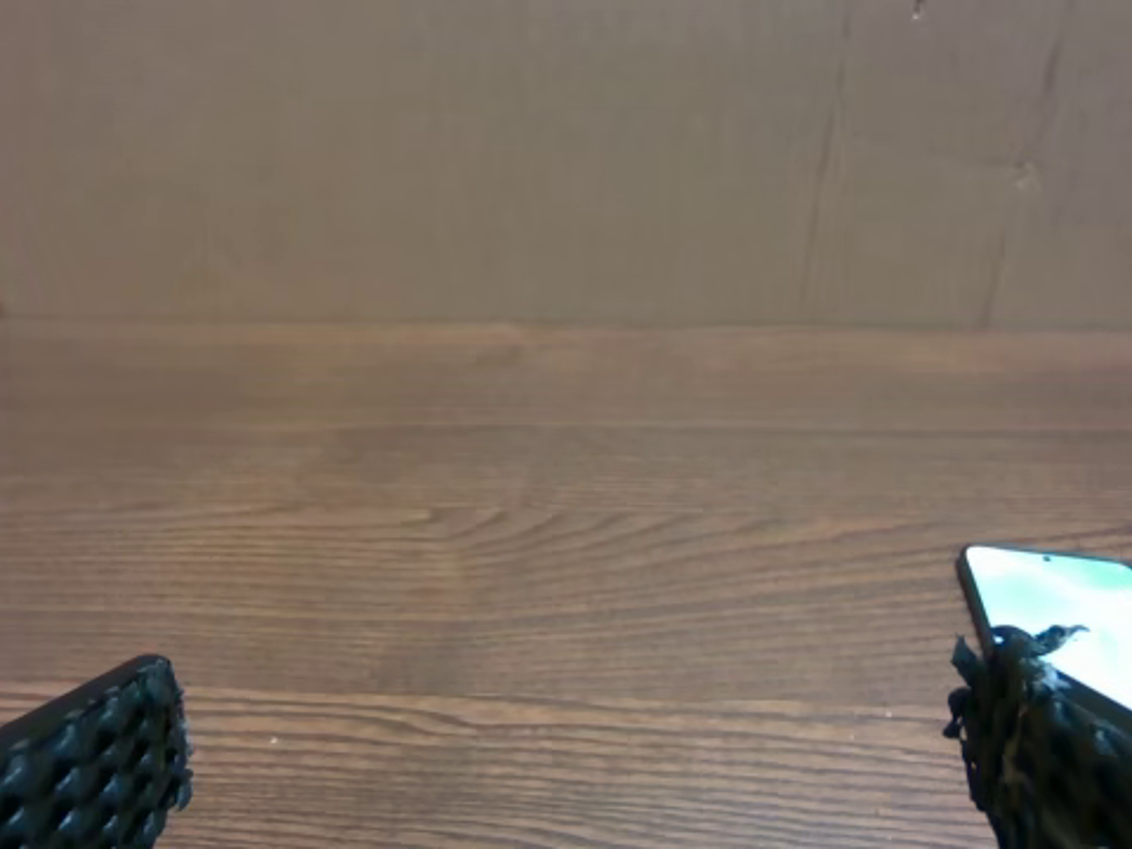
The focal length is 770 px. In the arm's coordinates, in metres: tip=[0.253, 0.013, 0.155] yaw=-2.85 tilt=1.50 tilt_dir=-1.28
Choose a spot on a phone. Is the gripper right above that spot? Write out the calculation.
Phone: pixel (1036, 590)
Where the gripper would land: below the image
Error right in the image ≈ 0.216 m
Error up in the image ≈ 0.190 m
Image right, in the arm's axes = (cos(yaw), sin(yaw)) = (cos(-2.85), sin(-2.85)) = (-0.958, -0.287)
Image up, in the arm's axes = (-sin(yaw), cos(yaw)) = (0.287, -0.958)
Move = error right × image right + error up × image up = 0.216 × (-0.958, -0.287) + 0.190 × (0.287, -0.958) = (-0.152, -0.244) m
Goal = tip + move = (0.253, 0.013) + (-0.152, -0.244) = (0.101, -0.231) m
Length of the move = √((-0.152)² + (-0.244)²) = 0.287 m
Lined up (within 0.02 m)? 0.287 ≥ 0.02, so no
